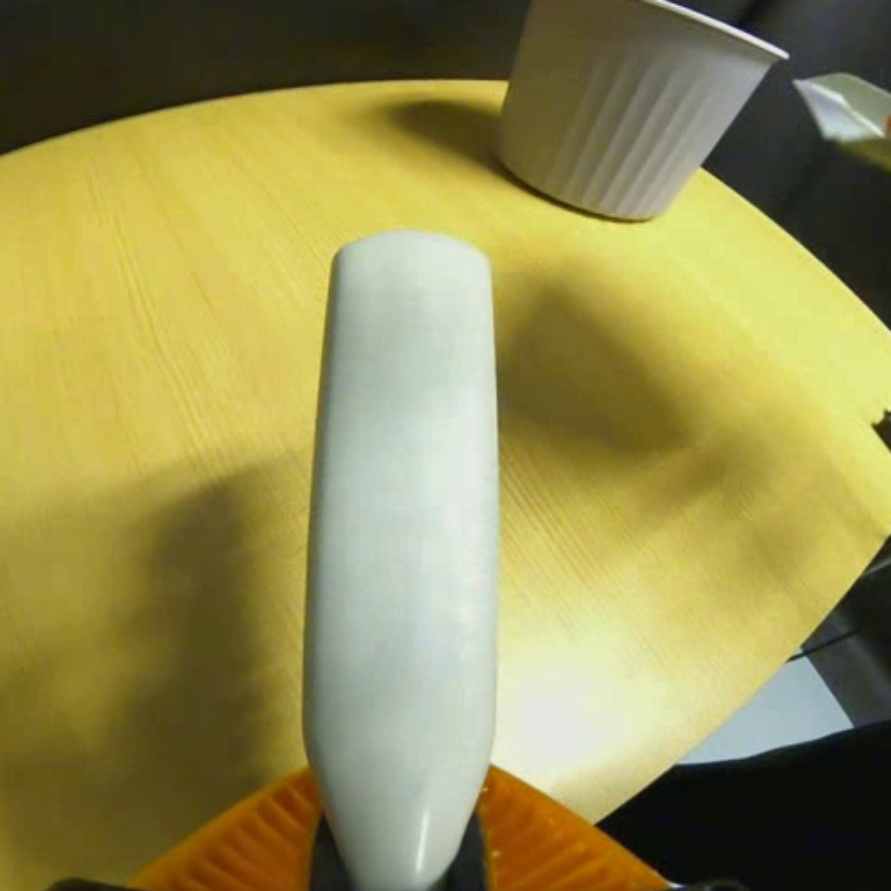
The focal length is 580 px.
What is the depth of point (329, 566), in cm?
10.9
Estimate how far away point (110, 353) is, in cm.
27.7
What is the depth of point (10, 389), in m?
0.257
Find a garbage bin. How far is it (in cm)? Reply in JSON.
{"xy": [627, 94], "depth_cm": 29.1}
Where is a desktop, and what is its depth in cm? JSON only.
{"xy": [2, 565], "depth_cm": 21.8}
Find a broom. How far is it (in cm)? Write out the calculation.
Pixel: (404, 565)
Opposite edges: (306, 688), (496, 691)
Apparent size = √((496 − 306)² + (691 − 688)²) = 190 px
Actual size ≈ 3.6 cm
Distance = focal length × actual size / apparent size = 580 × 3.6 / 190 = 11.0 cm
